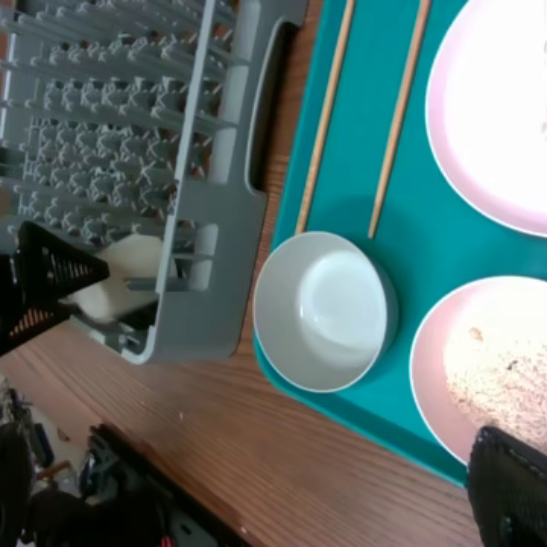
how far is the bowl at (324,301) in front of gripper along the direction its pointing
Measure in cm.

The bowl at (324,301) is 29.6 cm ahead.

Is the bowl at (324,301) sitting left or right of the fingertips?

Right, that's it.

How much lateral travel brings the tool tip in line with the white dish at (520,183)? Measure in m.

0.175 m to the right.

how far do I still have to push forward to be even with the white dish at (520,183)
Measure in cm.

24.3 cm along the approach axis.

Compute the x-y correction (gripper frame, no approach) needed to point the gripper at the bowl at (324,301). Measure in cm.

Move the gripper 6.2 cm to the right and 12.5 cm down.

